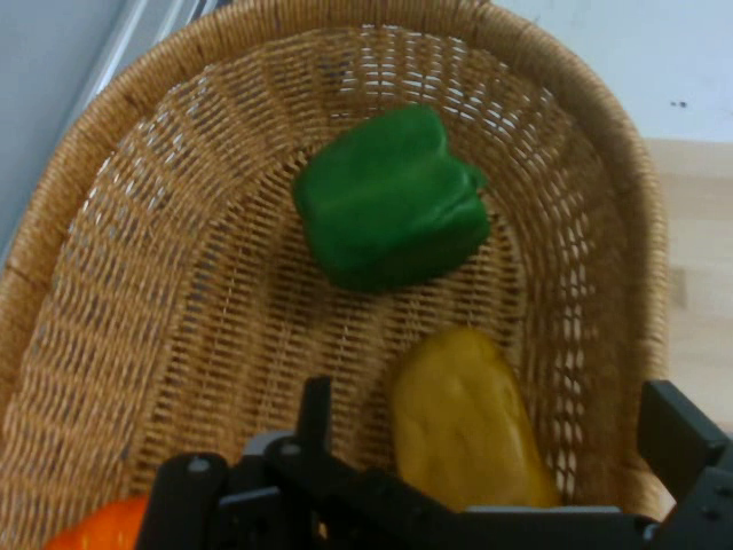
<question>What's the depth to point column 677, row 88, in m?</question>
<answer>approximately 0.380 m</answer>
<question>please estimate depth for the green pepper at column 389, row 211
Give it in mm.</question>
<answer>approximately 292 mm</answer>
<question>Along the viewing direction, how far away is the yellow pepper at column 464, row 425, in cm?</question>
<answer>approximately 28.1 cm</answer>
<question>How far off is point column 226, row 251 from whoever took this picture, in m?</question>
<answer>approximately 0.370 m</answer>
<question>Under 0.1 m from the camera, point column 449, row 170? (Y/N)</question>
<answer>N</answer>
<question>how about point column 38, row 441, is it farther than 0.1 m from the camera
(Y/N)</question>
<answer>Y</answer>
